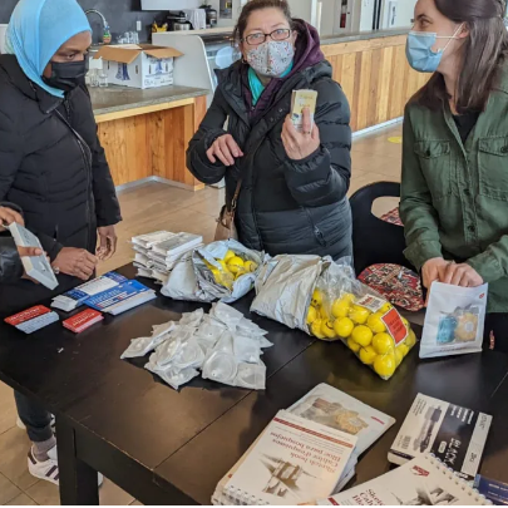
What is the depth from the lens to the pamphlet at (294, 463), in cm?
101.0
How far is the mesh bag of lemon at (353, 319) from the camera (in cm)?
137.2
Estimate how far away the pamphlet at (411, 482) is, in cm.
93.7
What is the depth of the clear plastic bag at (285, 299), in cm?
151.6
